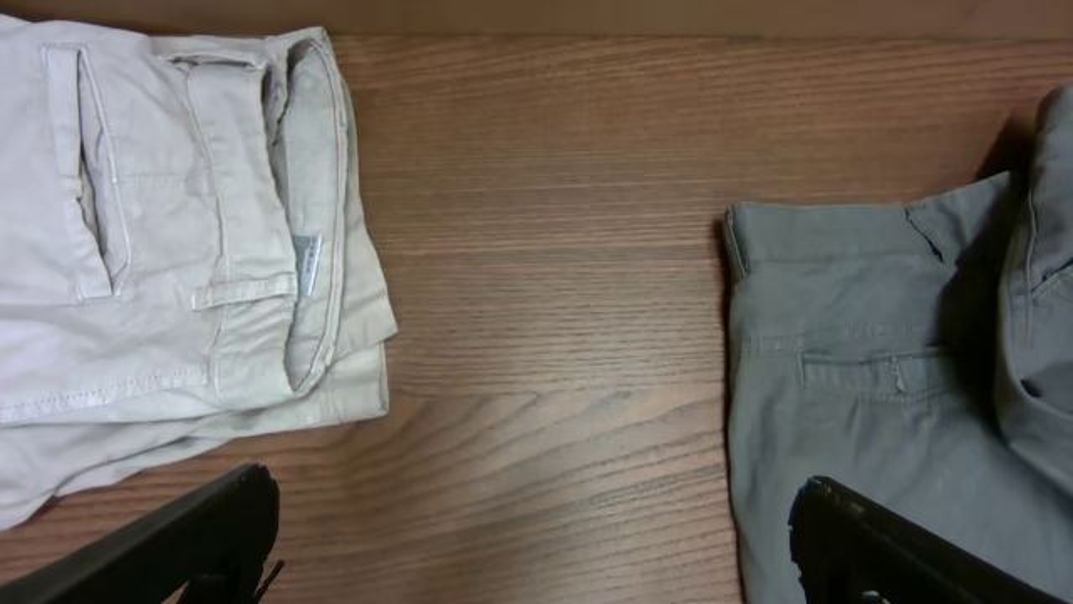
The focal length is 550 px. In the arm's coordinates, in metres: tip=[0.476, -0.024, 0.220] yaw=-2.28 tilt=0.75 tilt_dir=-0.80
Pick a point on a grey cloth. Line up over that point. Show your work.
Grey cloth: pixel (881, 403)
Going straight down, the gripper lands at: (503, 474)
Gap right in the picture ≈ 0.234 m
Gap up in the picture ≈ 0.042 m
Picture right, in the arm's axes = (cos(yaw), sin(yaw)) = (cos(-2.28), sin(-2.28)) = (-0.651, -0.759)
Picture up, in the arm's axes = (-sin(yaw), cos(yaw)) = (0.759, -0.651)
Move = gap right × picture right + gap up × picture up = 0.234 × (-0.651, -0.759) + 0.042 × (0.759, -0.651) = (-0.120, -0.205) m
Goal = tip + move = (0.476, -0.024) + (-0.120, -0.205) = (0.356, -0.229) m
Length of the move = √((-0.120)² + (-0.205)²) = 0.238 m
Lined up already (within 0.02 m)? 0.238 ≥ 0.02, so no
